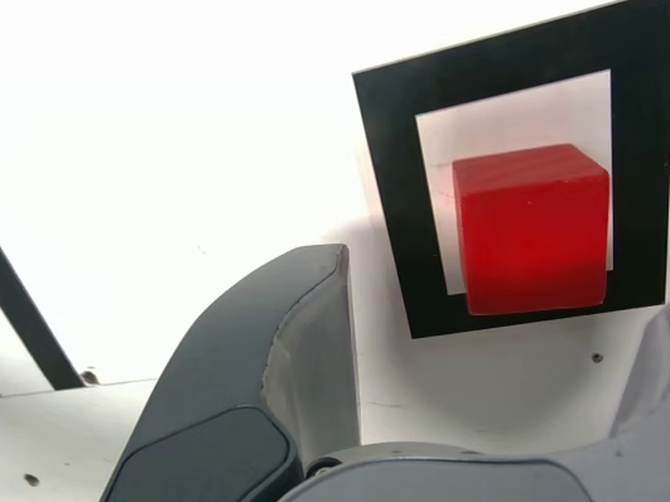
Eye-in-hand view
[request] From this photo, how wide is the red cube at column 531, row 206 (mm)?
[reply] around 40 millimeters
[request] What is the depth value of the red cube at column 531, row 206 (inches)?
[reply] around 5.4 inches
